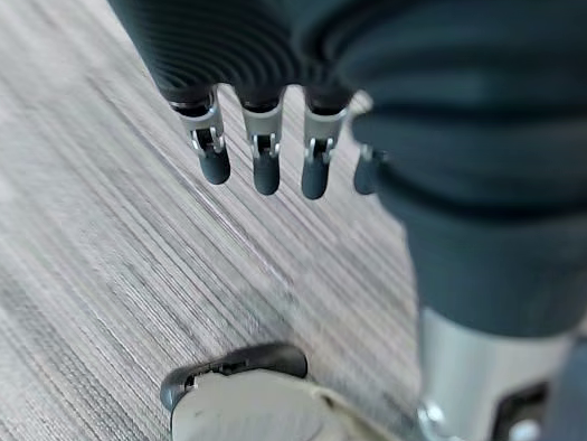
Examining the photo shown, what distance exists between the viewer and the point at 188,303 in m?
0.464

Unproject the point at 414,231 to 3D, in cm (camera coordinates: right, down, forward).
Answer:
(2.0, 0.2, 5.7)

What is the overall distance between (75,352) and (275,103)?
451mm

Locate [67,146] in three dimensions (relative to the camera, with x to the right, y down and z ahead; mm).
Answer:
(-315, -103, 525)

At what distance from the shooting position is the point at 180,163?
0.517 metres

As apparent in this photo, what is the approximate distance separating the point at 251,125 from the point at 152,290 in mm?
374

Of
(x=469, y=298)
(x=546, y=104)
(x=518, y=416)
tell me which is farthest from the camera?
(x=518, y=416)

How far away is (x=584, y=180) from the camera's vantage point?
0.042 meters

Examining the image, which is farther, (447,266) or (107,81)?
(107,81)

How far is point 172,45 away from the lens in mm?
67

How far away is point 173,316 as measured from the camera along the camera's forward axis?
0.460 metres

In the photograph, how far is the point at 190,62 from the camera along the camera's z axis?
0.239 ft

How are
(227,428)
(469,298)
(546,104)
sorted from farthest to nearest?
1. (227,428)
2. (469,298)
3. (546,104)

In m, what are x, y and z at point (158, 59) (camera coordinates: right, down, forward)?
(-0.027, -0.032, 0.074)

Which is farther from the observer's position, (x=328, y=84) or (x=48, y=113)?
(x=48, y=113)

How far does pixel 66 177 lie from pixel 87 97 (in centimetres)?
12.5

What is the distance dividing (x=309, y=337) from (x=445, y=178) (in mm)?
441

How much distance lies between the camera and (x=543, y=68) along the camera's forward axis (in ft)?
0.121

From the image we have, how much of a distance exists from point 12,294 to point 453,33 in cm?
57.8

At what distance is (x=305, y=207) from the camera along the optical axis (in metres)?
0.501

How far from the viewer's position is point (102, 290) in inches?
18.36

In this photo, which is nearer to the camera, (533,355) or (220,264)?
(533,355)

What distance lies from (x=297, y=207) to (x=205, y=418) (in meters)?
0.308
